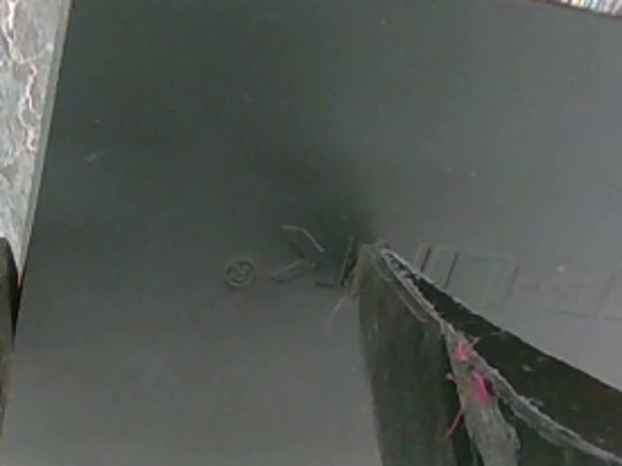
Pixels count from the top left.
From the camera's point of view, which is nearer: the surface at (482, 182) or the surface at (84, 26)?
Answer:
surface at (84, 26)
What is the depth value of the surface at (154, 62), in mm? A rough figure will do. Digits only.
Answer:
127
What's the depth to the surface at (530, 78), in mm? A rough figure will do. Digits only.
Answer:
144
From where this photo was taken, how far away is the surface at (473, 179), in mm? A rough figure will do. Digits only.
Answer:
151
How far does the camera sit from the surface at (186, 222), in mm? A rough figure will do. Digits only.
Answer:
142
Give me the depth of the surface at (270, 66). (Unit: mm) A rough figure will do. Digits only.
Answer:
132
